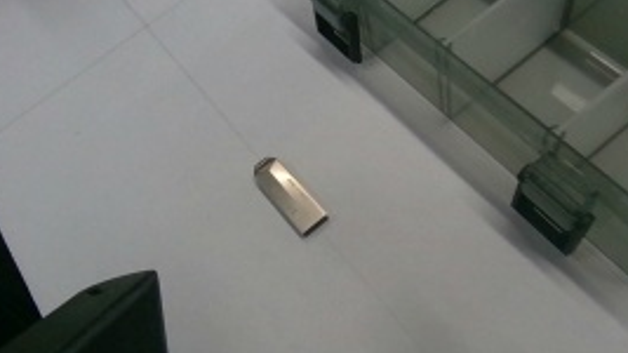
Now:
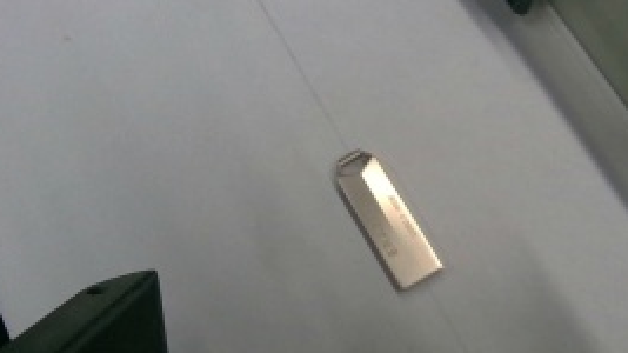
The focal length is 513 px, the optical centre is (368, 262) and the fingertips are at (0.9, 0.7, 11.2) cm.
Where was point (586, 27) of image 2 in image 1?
[402, 65]
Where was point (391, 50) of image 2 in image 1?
[283, 98]
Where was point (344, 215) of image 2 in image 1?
[263, 199]
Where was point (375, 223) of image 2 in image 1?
[280, 197]
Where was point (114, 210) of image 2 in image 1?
[115, 229]
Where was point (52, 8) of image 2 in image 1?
[67, 117]
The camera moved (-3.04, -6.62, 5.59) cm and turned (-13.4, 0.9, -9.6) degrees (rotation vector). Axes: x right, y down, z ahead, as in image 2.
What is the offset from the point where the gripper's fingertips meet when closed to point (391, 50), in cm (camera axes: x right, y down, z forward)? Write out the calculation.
In image 1: (283, 98)
Lens distortion: small
Without the rotation = (283, 98) rotated by (13.4, -0.9, 9.6) degrees = (307, -63)
Disparity in y = -63 − 50 = -113 px
Pixels from centre = -63 − 262 = -325 px
Depth = (focal length × move down − pixels from centre × move ahead) ÷ disparity = (513 × (-6.62) − (-325) × 5.59) ÷ (-113) = (-3396.06 − (-1816.75)) ÷ (-113) = -1579.31 ÷ (-113) = 14.0 cm
Right of the camera = (x − centre x) × depth ÷ focal length = (391 − 368) × 14.0 ÷ 513 = 0.6 cm
Down from the camera = (y − centre y) × depth ÷ focal length = (50 − 262) × 14.0 ÷ 513 = -5.8 cm
Offset = (right, down, depth) − fingertips = (0.6, -5.8, 14.0) − (0.9, 0.7, 11.2) = (-0.3, -6.5, 2.8) cm
Would closing now pinch that exact spot? no
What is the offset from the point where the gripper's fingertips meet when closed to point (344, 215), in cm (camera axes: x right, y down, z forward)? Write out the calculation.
In image 1: (263, 199)
Lens distortion: small
Without the rotation = (263, 199) rotated by (13.4, -0.9, 9.6) degrees = (271, 52)
Disparity in y = 52 − 215 = -163 px
Pixels from centre = 52 − 262 = -210 px
Depth = (focal length × move down − pixels from centre × move ahead) ÷ disparity = (513 × (-6.62) − (-210) × 5.59) ÷ (-163) = (-3396.06 − (-1173.9)) ÷ (-163) = -2222.16 ÷ (-163) = 13.6 cm
Right of the camera = (x − centre x) × depth ÷ focal length = (344 − 368) × 13.6 ÷ 513 = -0.6 cm
Down from the camera = (y − centre y) × depth ÷ focal length = (215 − 262) × 13.6 ÷ 513 = -1.2 cm
Offset = (right, down, depth) − fingertips = (-0.6, -1.2, 13.6) − (0.9, 0.7, 11.2) = (-1.5, -1.9, 2.4) cm
Would closing now pinch that exact spot? no
